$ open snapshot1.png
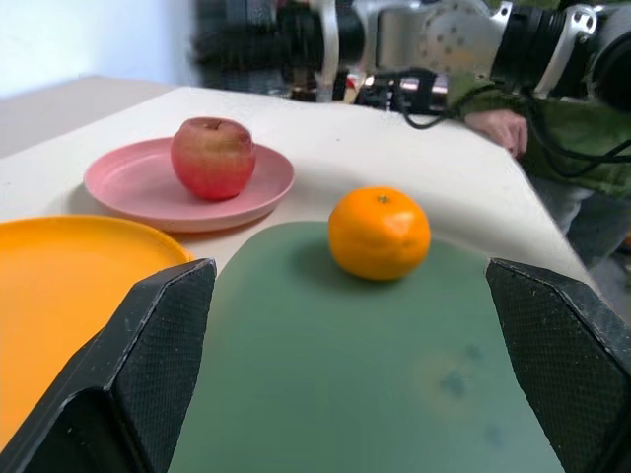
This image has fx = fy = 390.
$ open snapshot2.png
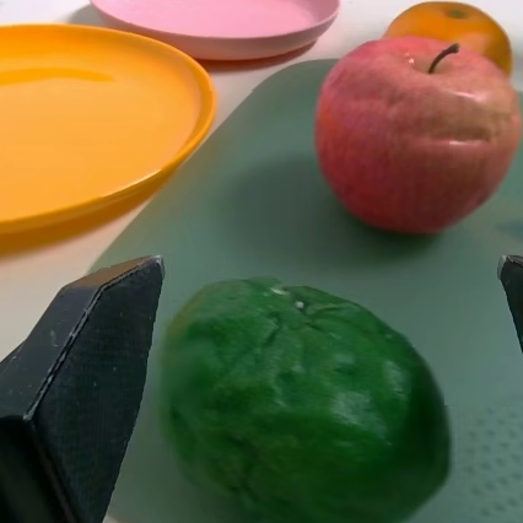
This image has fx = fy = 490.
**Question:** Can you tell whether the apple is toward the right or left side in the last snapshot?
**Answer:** right

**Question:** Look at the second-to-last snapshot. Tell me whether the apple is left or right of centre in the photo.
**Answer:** left

